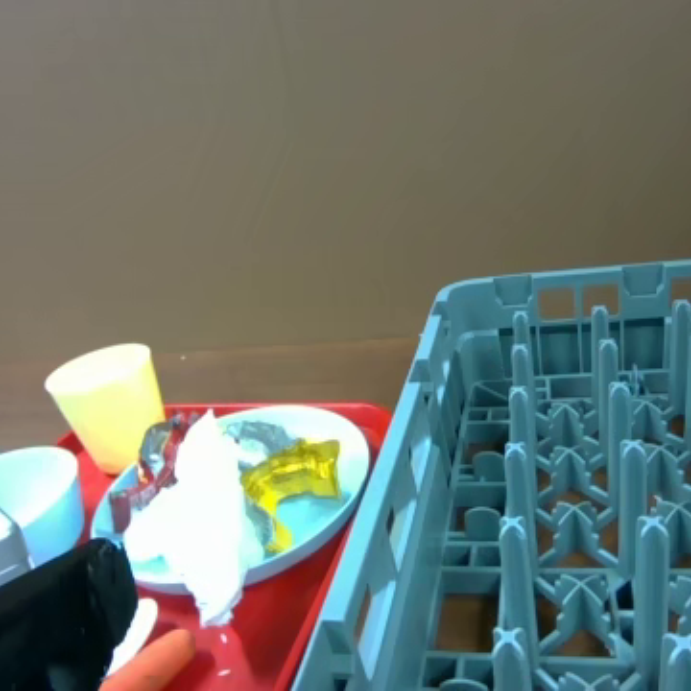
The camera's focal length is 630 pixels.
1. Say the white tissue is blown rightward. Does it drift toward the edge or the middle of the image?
the middle
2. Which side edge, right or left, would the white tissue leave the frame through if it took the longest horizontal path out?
right
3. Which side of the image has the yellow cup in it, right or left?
left
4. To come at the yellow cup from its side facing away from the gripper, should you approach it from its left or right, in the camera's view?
left
